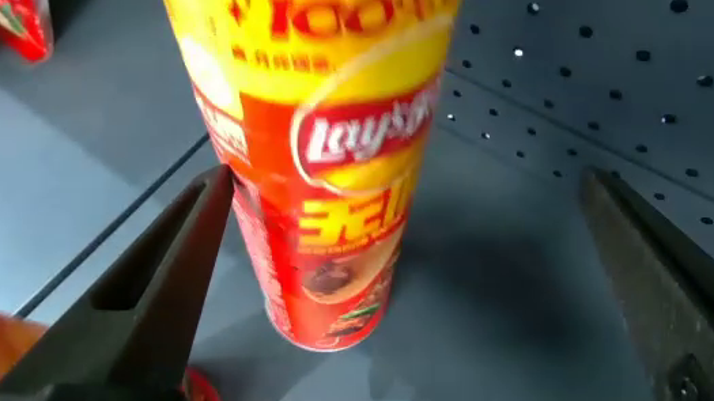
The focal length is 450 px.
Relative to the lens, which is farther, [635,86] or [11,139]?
[11,139]

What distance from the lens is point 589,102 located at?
0.720 ft

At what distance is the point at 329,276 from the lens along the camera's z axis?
0.150 m

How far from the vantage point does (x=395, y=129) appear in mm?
100

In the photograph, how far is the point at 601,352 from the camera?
0.230 m

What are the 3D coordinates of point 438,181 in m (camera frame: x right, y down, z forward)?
(0.052, -0.012, 0.284)

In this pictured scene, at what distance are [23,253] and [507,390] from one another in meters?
0.288

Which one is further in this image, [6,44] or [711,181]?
[6,44]

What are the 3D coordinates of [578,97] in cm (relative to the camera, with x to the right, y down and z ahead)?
(11.2, -5.2, 22.1)

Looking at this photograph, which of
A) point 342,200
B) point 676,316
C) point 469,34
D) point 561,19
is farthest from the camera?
point 469,34

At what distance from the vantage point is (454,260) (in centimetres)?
25.8

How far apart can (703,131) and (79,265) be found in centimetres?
33.5

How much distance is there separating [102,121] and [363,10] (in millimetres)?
308

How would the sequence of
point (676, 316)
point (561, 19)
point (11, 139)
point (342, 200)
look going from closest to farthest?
point (676, 316), point (342, 200), point (561, 19), point (11, 139)

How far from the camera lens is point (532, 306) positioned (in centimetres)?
24.4

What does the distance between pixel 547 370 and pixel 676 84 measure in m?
0.148

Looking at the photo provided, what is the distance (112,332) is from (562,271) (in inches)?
9.43

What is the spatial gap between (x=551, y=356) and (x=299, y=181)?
19.0 centimetres

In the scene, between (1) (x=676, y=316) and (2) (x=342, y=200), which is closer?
(1) (x=676, y=316)

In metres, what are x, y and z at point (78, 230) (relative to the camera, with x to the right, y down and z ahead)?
(-0.172, 0.019, 0.279)

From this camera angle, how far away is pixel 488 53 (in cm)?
23.7

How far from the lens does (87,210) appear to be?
0.938ft

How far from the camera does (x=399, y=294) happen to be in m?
0.251
